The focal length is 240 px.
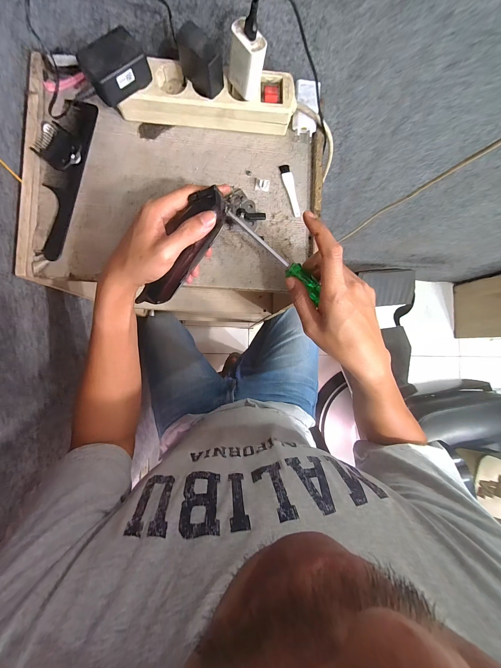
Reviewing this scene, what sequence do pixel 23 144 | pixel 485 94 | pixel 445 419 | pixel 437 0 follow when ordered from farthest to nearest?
pixel 445 419
pixel 485 94
pixel 23 144
pixel 437 0

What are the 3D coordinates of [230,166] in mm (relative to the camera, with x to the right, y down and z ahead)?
(-28, -241, 353)

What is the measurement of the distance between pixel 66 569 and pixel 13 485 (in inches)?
7.80

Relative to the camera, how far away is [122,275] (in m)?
0.279

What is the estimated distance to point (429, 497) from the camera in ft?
0.902

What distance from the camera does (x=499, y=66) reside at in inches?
12.87

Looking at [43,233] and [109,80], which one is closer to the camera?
[109,80]

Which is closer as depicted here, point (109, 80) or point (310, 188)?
point (109, 80)

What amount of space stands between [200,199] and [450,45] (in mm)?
373

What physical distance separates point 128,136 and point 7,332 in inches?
12.06

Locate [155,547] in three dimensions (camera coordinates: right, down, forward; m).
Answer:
(-0.083, 0.187, 0.215)

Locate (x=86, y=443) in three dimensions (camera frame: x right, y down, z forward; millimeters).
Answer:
(-231, 154, 345)

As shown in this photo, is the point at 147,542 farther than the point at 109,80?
No

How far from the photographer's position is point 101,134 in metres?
0.334

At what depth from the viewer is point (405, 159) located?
492 mm

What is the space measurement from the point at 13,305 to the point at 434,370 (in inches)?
73.39

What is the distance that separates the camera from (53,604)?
0.184m

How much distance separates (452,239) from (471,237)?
54 millimetres

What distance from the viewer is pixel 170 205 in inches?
10.80

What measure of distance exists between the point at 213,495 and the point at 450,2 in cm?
59.4

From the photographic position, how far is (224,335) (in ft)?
4.047

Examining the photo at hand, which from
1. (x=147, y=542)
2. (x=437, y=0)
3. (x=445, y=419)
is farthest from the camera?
(x=445, y=419)

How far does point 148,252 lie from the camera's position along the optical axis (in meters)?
0.263
